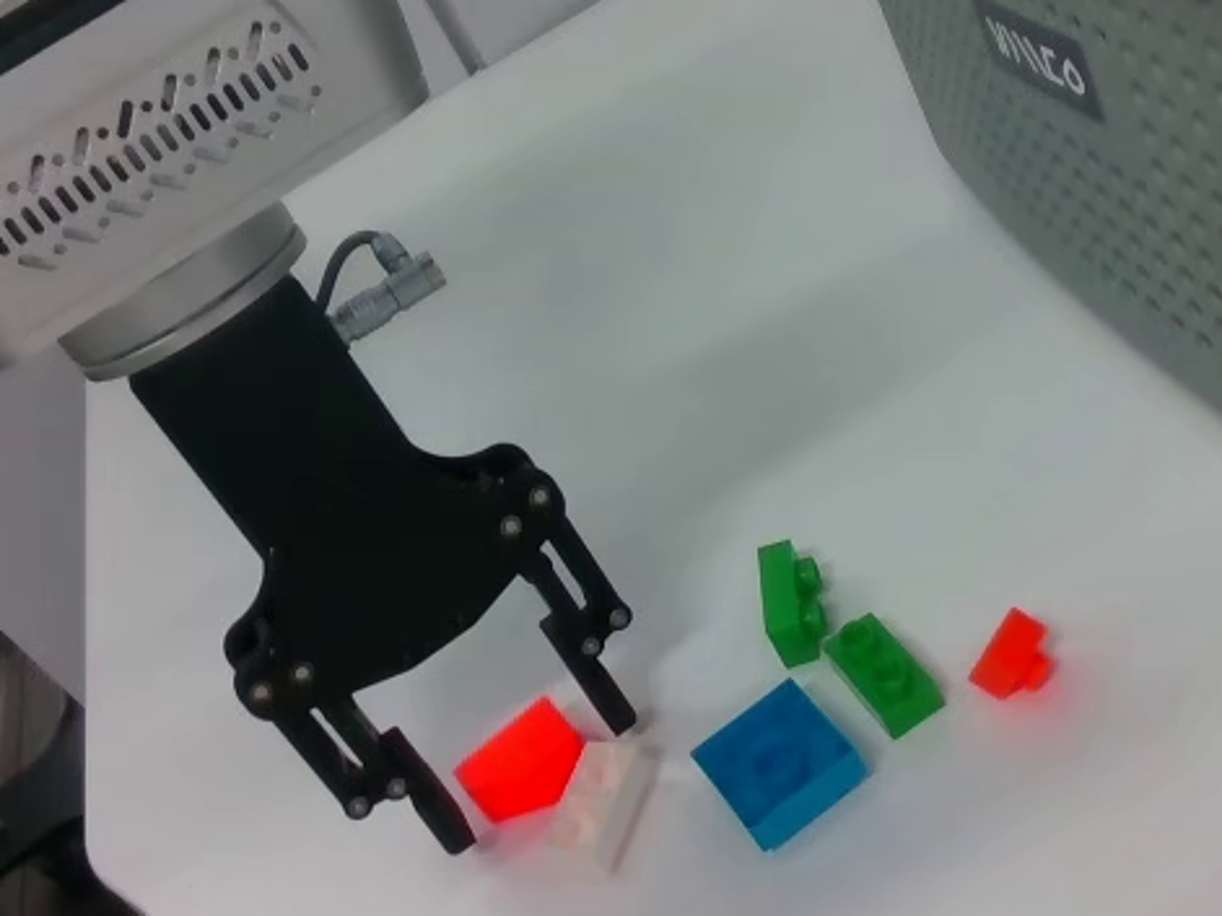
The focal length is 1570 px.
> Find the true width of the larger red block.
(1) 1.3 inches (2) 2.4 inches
(1) 1.3 inches
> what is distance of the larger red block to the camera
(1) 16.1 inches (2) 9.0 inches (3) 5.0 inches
(1) 16.1 inches
